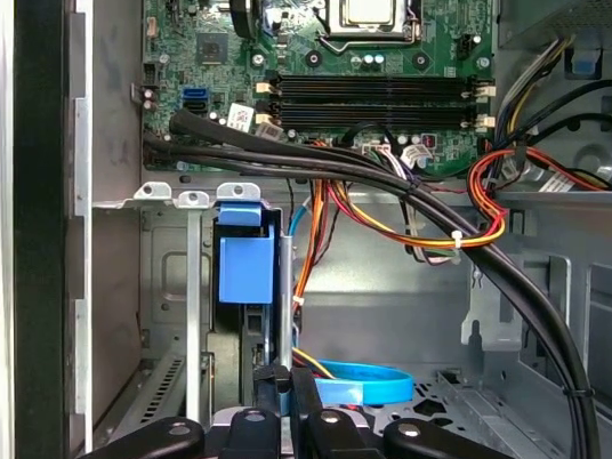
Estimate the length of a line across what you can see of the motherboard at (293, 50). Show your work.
True size ~ 24.4 cm
Opposite edges: (144, 50), (491, 50)
Apparent size = 491 - 144 = 347 px
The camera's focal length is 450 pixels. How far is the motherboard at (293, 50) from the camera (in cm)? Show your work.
Distance = focal length * true size / apparent size = 450 * 24.4 / 347 = 31.6 cm
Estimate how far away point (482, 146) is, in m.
0.308
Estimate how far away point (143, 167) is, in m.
0.328
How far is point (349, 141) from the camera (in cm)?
29.4
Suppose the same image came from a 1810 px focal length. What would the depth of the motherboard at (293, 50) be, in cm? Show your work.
Distance = focal length * true size / apparent size = 1810 * 24.4 / 347 = 127.3 cm
